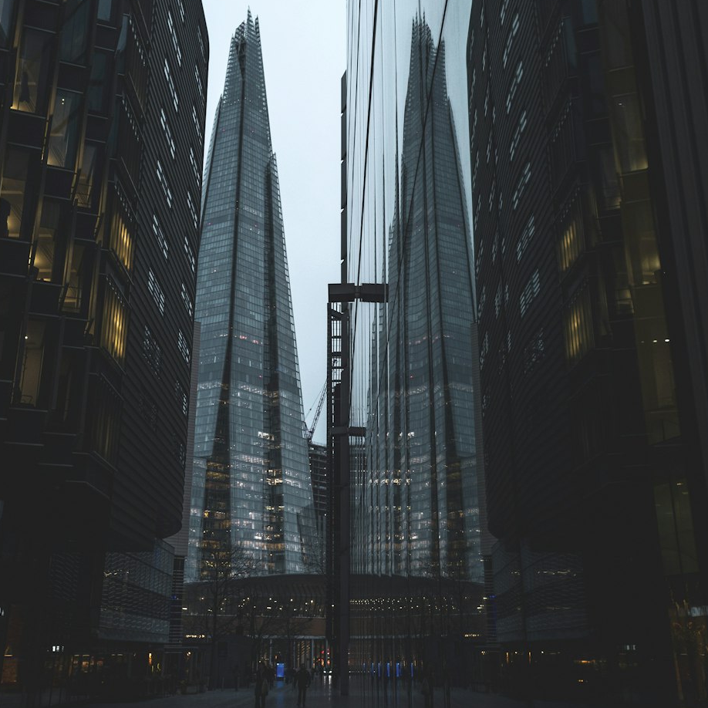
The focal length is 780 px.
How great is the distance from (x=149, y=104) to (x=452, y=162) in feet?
119

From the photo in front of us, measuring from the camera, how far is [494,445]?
3121mm

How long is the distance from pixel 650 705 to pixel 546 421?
35.9 inches

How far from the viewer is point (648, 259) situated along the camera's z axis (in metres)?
1.65

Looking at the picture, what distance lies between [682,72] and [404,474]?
19.2 ft

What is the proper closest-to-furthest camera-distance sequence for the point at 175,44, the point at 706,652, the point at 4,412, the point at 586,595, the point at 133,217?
the point at 706,652 → the point at 586,595 → the point at 4,412 → the point at 133,217 → the point at 175,44

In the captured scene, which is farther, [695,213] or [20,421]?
[20,421]

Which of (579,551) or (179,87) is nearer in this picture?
(579,551)

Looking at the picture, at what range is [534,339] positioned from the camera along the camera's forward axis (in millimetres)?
2429

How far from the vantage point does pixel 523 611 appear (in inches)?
102

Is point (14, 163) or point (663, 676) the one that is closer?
point (663, 676)

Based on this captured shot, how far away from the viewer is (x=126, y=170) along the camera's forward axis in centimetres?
2979

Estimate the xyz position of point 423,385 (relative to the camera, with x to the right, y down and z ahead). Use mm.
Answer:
(500, 226, 5644)

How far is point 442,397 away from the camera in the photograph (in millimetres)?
4726

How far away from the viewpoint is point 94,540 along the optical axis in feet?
108

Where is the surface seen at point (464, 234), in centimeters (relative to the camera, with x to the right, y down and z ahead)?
(55, -59, 385)

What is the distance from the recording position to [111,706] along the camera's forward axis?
3663 cm

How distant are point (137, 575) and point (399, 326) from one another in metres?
43.0

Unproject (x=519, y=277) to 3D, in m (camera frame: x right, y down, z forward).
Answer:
(0.56, -0.26, 2.63)

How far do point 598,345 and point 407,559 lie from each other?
5.71 m

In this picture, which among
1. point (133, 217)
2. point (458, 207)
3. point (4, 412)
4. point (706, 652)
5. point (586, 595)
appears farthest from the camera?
point (133, 217)

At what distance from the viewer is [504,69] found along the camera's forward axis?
2.84 meters

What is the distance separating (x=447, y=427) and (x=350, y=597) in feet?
78.6
